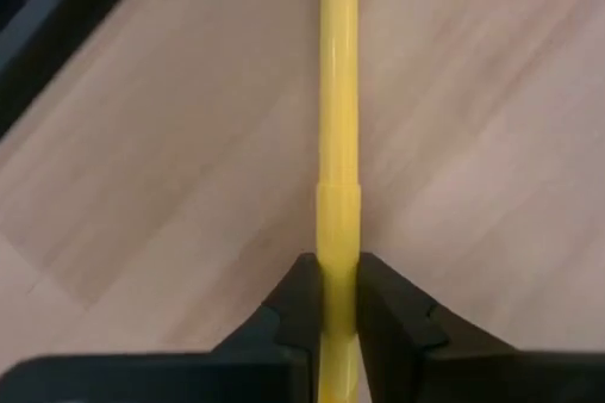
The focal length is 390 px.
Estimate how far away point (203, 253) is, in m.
0.108
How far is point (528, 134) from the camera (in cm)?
10.5
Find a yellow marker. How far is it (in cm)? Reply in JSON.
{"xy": [337, 186], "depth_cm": 9.5}
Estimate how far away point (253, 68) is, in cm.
10.2
